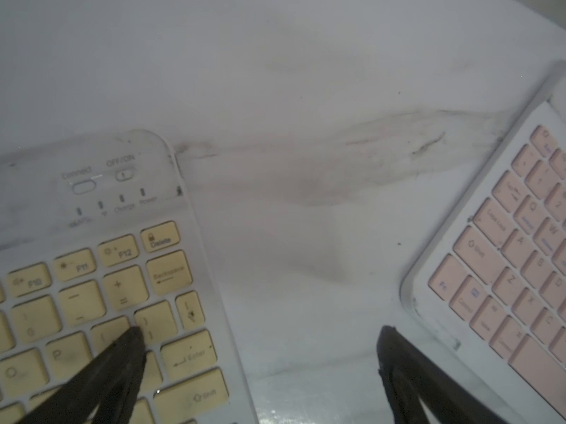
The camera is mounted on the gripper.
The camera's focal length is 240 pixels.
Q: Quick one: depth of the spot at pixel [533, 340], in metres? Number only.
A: 0.144
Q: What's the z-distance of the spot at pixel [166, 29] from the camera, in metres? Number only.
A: 0.093
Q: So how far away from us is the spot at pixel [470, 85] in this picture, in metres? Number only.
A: 0.127
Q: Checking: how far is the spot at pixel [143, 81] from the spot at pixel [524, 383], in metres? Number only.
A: 0.241
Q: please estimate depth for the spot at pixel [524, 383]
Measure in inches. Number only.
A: 5.7
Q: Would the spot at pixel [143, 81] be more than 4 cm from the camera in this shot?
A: yes
